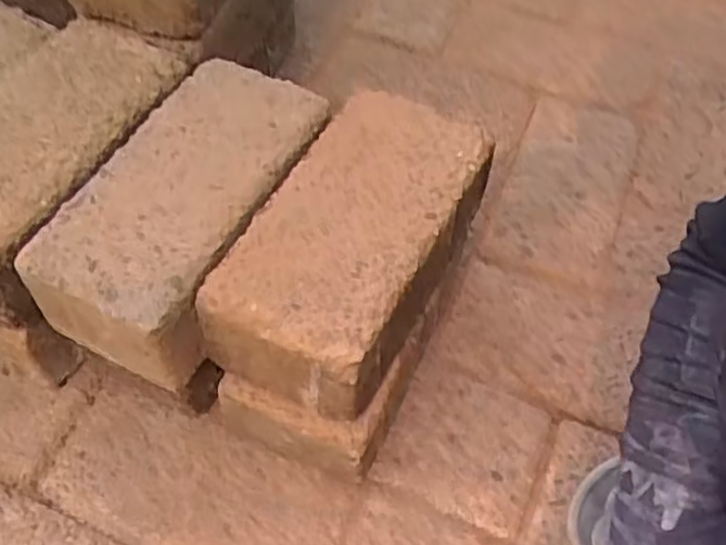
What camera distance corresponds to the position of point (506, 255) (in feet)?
2.137

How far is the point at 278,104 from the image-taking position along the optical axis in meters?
0.511

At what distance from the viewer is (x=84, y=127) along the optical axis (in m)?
0.490

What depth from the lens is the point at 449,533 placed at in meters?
0.514

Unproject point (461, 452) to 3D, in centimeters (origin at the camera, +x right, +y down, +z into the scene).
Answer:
(7.1, 12.9, 54.6)

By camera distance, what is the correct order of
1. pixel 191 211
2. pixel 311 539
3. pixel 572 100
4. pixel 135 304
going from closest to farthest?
pixel 135 304 → pixel 191 211 → pixel 311 539 → pixel 572 100

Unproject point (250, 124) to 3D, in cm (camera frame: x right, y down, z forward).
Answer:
(-7.6, -9.9, 50.4)

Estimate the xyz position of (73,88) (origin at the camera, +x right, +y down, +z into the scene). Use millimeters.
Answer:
(-197, -125, 509)

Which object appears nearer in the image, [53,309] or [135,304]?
[135,304]

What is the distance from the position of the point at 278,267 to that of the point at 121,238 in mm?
97

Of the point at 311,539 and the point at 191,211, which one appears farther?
the point at 311,539

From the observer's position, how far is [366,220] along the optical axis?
1.497ft

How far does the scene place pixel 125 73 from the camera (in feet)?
1.692

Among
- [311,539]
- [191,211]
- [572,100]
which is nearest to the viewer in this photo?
[191,211]

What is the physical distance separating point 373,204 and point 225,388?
15.1cm

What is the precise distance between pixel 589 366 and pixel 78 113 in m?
0.416

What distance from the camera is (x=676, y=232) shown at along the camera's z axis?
2.247ft

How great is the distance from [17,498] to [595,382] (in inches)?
16.81

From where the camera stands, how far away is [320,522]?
1.687ft

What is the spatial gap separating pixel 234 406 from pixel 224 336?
0.241ft

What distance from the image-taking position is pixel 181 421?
549 millimetres

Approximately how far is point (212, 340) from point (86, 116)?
177 mm

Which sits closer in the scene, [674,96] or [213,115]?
[213,115]
